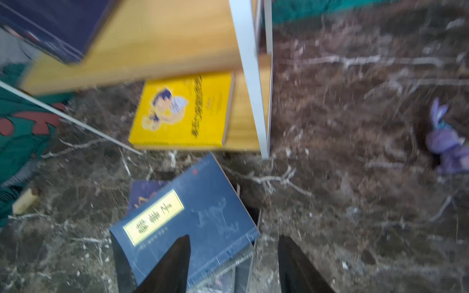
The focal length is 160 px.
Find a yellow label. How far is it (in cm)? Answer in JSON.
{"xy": [168, 206], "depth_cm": 25.1}
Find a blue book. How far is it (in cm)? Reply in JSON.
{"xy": [196, 206], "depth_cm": 24.6}
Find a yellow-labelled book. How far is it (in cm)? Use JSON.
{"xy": [183, 111], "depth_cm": 32.3}
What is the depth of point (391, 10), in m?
0.337
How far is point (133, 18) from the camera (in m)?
0.181
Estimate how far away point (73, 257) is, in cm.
34.3
